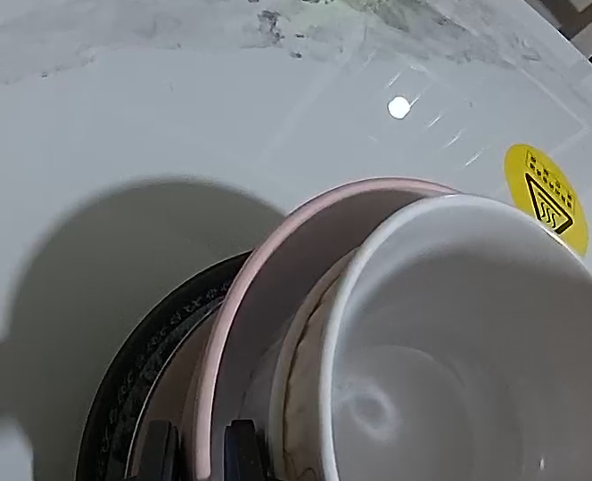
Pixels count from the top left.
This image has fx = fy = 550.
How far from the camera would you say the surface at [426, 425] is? The camera is 163 mm from the surface at [426, 425].
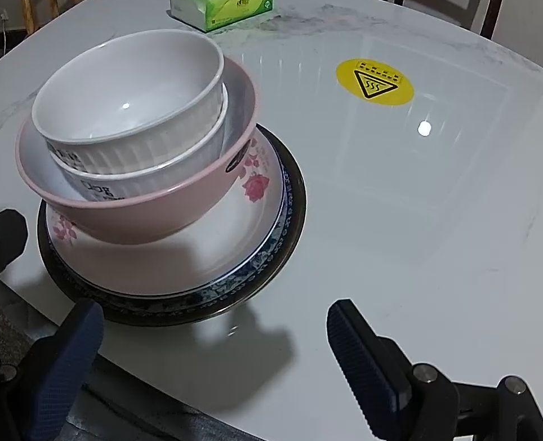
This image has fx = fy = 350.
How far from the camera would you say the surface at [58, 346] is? The camera is 72 mm from the surface at [58, 346].
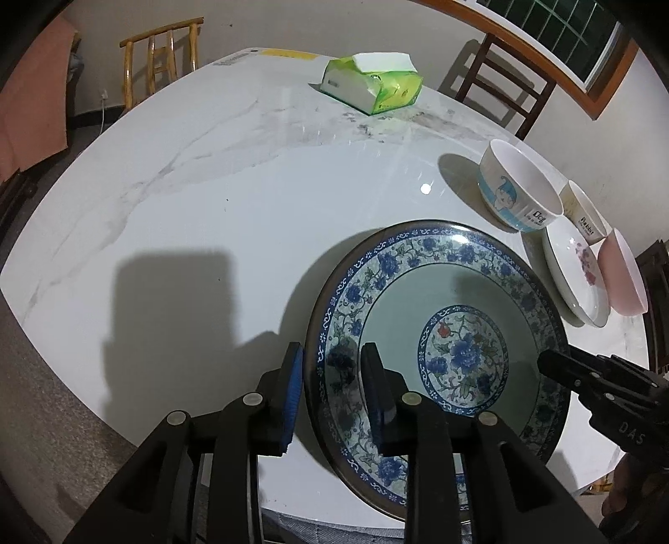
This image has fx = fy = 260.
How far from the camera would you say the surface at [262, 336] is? The camera is 147 mm from the surface at [262, 336].
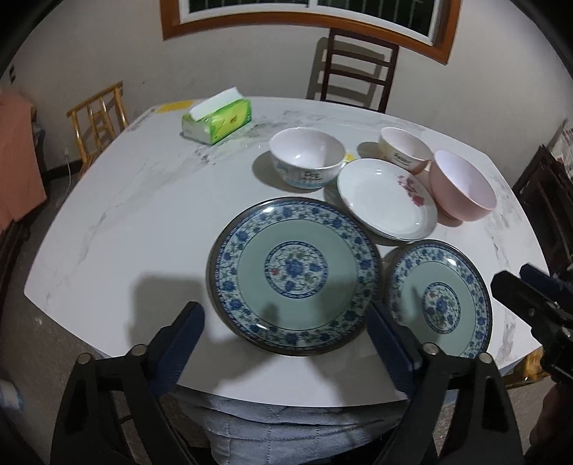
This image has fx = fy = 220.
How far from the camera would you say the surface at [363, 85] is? The camera is 921 mm from the surface at [363, 85].
